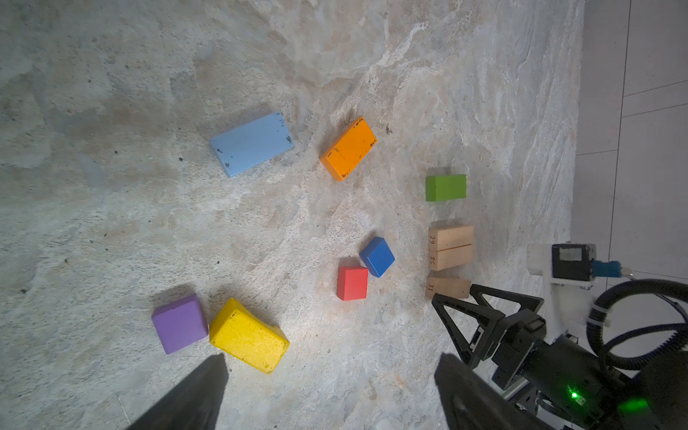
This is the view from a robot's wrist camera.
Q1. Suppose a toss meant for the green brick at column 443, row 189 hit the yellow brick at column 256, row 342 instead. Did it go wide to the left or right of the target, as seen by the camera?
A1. left

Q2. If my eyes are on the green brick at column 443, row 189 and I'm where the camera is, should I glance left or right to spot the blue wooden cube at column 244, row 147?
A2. left

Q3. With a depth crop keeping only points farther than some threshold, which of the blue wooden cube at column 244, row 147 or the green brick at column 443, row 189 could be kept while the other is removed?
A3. the green brick

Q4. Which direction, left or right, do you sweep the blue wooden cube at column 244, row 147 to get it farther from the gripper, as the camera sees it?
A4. left

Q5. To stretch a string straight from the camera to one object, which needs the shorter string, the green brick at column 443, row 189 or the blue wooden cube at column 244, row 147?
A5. the blue wooden cube

